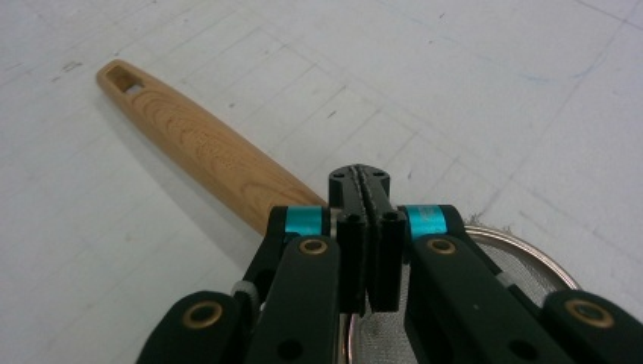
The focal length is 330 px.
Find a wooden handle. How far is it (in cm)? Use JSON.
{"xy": [197, 149], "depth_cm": 12.5}
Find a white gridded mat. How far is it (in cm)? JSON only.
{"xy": [492, 91], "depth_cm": 15.0}
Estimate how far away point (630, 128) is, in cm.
14.1
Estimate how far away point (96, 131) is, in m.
0.141
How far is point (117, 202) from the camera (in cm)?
12.6
